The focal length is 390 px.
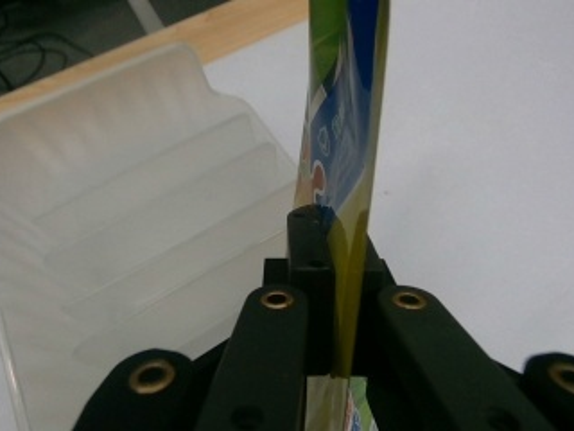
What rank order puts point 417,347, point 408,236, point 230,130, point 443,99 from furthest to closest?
1. point 443,99
2. point 408,236
3. point 230,130
4. point 417,347

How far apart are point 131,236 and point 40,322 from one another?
0.056m

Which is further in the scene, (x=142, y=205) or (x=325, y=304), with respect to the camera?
(x=142, y=205)

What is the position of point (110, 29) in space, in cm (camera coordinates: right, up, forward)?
(-66.1, 69.4, 143.8)

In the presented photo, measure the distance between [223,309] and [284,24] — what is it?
289 millimetres

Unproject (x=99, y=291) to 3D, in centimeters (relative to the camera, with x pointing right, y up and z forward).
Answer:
(-9.3, -3.8, 19.0)

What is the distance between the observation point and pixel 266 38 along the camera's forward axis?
1.118 ft

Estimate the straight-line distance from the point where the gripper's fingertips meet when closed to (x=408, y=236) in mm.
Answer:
151

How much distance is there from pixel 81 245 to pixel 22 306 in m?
0.043

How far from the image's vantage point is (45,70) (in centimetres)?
135.7

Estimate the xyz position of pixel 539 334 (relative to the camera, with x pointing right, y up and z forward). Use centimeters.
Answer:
(14.0, -6.7, 21.7)

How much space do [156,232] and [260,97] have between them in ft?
0.512

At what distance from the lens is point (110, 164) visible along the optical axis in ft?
0.742

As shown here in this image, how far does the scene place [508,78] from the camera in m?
0.309

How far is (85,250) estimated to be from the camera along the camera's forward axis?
189 millimetres

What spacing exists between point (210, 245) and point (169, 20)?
1.400m

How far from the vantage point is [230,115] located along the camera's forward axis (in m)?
0.241

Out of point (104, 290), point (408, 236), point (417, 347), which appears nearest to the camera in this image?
point (417, 347)

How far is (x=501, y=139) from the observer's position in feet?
0.922

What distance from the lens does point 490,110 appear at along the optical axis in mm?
294

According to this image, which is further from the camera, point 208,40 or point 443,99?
point 208,40

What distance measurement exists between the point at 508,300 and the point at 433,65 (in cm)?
19.5

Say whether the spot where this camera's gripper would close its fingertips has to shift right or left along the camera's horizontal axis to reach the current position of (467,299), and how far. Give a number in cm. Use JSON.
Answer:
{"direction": "right", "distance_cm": 9.7}

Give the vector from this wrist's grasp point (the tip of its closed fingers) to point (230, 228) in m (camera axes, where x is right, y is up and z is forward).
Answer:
(-0.039, 0.000, 0.101)

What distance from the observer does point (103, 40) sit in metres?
1.413

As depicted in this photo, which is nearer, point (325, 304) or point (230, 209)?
point (325, 304)

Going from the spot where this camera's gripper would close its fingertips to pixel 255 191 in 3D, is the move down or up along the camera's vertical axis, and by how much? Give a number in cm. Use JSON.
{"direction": "up", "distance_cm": 2.0}
